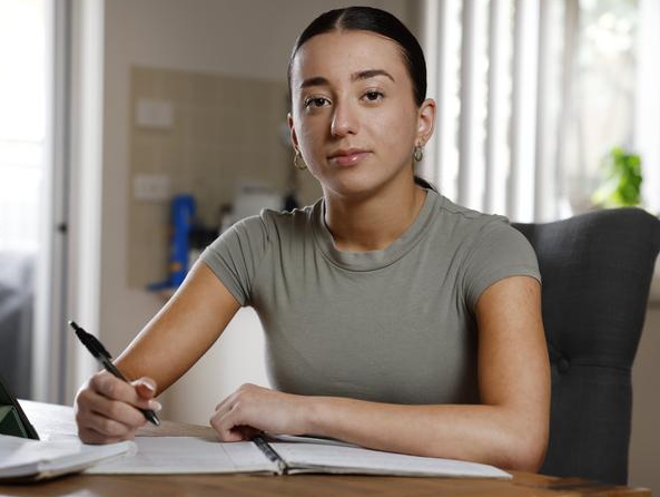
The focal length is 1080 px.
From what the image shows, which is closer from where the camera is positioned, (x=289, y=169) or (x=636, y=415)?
(x=636, y=415)

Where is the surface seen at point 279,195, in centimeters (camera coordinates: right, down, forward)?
(-20, -21, 428)

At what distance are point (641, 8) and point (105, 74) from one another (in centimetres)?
281

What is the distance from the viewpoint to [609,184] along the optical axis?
4967mm

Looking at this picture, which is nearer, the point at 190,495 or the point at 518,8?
the point at 190,495

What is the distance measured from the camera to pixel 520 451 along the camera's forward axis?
1.28 metres

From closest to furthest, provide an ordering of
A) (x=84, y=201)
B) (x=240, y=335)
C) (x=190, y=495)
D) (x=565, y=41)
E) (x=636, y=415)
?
1. (x=190, y=495)
2. (x=636, y=415)
3. (x=240, y=335)
4. (x=84, y=201)
5. (x=565, y=41)

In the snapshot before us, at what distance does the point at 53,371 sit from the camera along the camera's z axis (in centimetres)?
407

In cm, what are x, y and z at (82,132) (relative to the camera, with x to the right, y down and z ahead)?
(-94, -44, 410)

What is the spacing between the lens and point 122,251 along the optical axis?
408cm

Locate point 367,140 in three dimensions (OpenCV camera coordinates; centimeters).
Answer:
(5, -15, 151)

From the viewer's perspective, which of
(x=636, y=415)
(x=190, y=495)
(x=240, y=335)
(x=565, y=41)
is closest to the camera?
(x=190, y=495)

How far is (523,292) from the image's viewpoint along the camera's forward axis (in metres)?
1.47

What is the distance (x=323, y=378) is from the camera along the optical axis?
1.58 m

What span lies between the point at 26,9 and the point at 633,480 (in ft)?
9.07

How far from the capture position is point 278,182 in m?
4.51

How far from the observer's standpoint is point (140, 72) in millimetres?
4097

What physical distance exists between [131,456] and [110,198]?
10.1 ft

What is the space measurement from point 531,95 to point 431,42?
54 cm

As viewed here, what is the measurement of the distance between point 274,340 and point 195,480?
0.70 m

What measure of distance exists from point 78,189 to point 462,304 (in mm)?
2829

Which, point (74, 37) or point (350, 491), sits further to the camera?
point (74, 37)

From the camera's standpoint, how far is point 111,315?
405cm
